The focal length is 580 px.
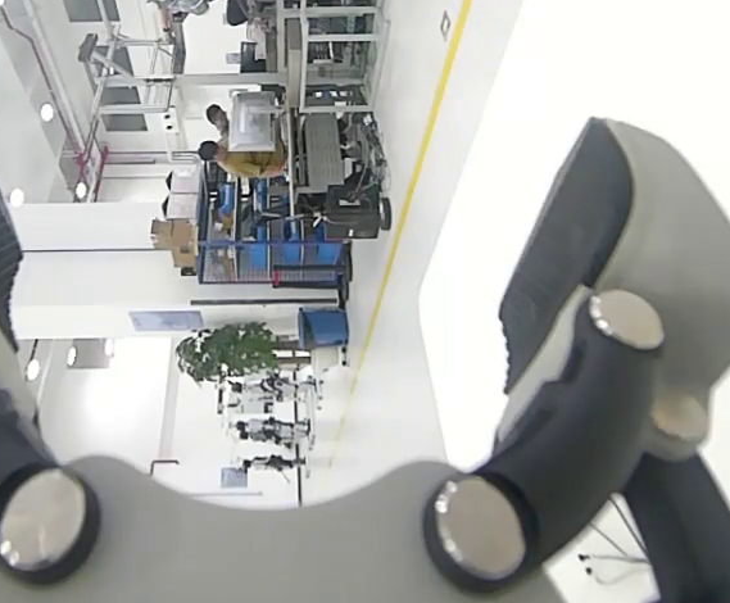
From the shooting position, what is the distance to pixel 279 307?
6176 mm

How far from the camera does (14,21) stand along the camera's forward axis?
545.4 centimetres

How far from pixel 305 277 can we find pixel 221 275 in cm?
86.4

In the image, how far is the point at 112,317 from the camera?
5.892m

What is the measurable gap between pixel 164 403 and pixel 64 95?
408.3 cm

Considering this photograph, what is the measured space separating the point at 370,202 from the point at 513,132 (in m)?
4.057

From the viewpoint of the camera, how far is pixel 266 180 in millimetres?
4785

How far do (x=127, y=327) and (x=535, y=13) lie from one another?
621.8 centimetres

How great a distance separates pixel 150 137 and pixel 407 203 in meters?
3.997

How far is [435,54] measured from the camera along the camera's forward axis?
3.004m

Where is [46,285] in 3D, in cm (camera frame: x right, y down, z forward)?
(-323.0, -12.1, 558.7)

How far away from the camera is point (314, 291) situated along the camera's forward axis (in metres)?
6.195

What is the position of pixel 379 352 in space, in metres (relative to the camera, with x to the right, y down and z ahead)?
(0.072, 0.344, 5.052)

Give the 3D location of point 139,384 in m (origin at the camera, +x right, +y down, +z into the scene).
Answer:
(-2.876, 1.004, 7.482)

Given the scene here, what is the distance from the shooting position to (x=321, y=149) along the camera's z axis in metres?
4.630

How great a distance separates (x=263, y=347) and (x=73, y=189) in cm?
328.2

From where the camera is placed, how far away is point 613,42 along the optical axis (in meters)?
0.423

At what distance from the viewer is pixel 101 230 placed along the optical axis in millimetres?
5756
